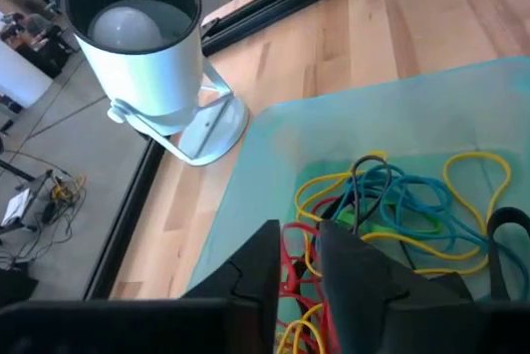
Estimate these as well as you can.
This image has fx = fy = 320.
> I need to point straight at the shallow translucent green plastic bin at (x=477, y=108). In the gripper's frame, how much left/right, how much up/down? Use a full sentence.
The sideways and vertical offset from the gripper's axis to the shallow translucent green plastic bin at (x=477, y=108) is 0.117 m right and 0.028 m up.
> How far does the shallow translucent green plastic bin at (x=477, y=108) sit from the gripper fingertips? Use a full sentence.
Distance from the claw tips to the shallow translucent green plastic bin at (x=477, y=108) is estimated at 0.159 m.
